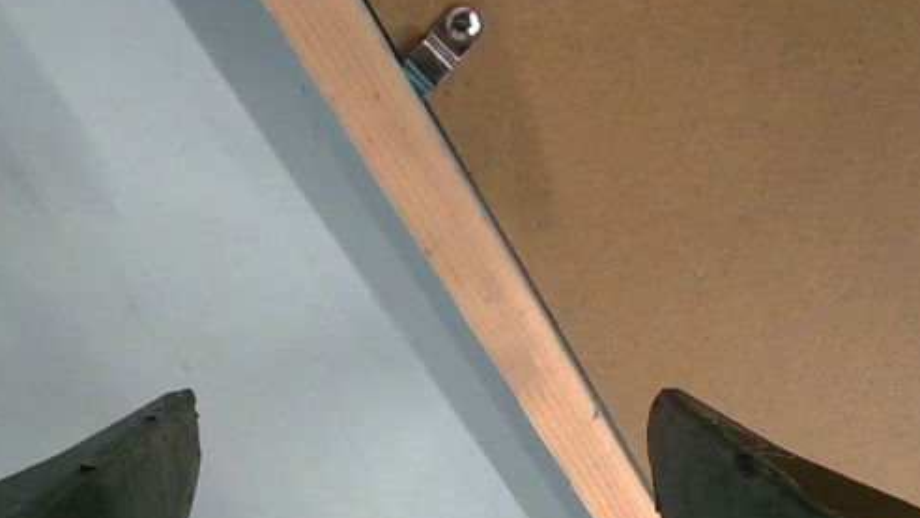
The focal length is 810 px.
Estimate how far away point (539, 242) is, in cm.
17.5
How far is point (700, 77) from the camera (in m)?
0.16
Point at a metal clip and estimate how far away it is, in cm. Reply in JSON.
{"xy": [449, 40], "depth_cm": 15.2}
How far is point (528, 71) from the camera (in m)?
0.16
